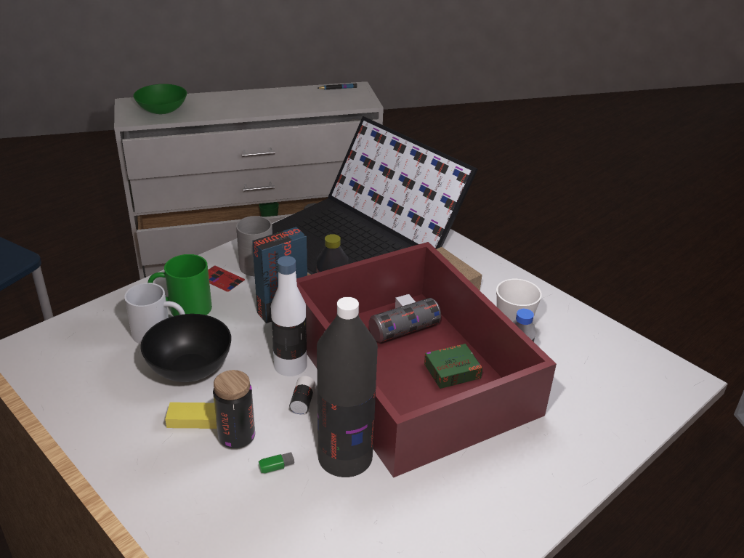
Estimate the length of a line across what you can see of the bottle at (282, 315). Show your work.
Physical size ≈ 5.8 cm
Endpoints: (271, 316), (305, 315)
Size in pixels = √((305 − 271)² + (316 − 315)²) = 34 px
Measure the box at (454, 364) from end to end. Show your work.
Physical size ≈ 8.9 cm
Endpoints: (428, 371), (476, 359)
Size in pixels = √((476 − 428)² + (371 − 359)²) = 49 px
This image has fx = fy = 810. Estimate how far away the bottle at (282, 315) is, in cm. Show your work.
Depth = focal length × physical size / size in pixels = 810 × 5.8 / 34 = 138.2 cm
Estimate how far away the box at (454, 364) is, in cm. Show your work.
Depth = focal length × physical size / size in pixels = 810 × 8.9 / 49 = 147.1 cm
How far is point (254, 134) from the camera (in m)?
2.500
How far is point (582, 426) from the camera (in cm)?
136.9
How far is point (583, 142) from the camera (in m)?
4.180
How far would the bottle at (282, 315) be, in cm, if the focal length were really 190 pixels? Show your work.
Depth = focal length × physical size / size in pixels = 190 × 5.8 / 34 = 32.4 cm
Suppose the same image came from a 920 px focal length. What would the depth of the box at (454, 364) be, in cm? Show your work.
Depth = focal length × physical size / size in pixels = 920 × 8.9 / 49 = 167.1 cm
